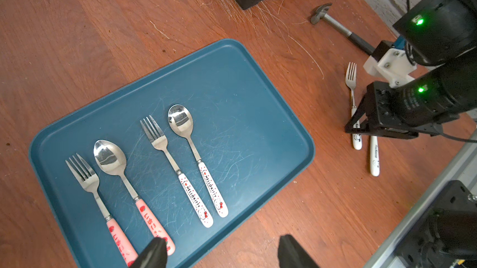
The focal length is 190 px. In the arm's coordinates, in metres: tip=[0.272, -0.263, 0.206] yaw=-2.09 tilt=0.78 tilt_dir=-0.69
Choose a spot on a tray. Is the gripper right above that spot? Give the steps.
Tray: at (250, 86)
Going straight down, the gripper lands at: (204, 212)
Error right in the picture ≈ 0.081 m
Error up in the picture ≈ 0.205 m
Picture right, in the arm's axes = (cos(yaw), sin(yaw)) = (cos(-2.09), sin(-2.09)) = (-0.496, -0.868)
Picture up, in the arm's axes = (-sin(yaw), cos(yaw)) = (0.868, -0.496)
Move = error right · picture right + error up · picture up = 0.081 · (-0.496, -0.868) + 0.205 · (0.868, -0.496) = (0.138, -0.172) m
New position = tip + move = (0.272, -0.263) + (0.138, -0.172) = (0.410, -0.435) m
Distance to move = √(0.138² + (-0.172)²) = 0.221 m
Lined up (within 0.02 m)? 0.221 ≥ 0.02, so no
